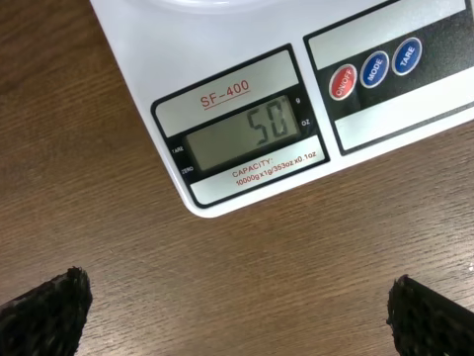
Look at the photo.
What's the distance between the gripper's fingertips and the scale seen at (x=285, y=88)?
About 90 millimeters
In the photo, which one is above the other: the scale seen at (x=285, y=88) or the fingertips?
The scale seen at (x=285, y=88)
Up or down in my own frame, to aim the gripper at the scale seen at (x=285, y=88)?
Up
